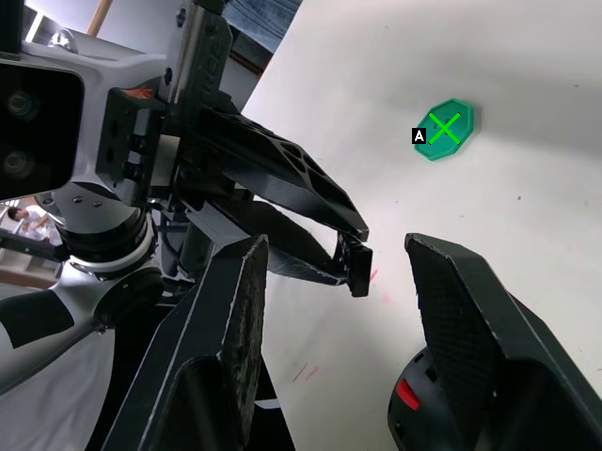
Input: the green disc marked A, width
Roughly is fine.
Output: Approximately 4 cm.
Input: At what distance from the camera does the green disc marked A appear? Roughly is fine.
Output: It's about 26 cm away.
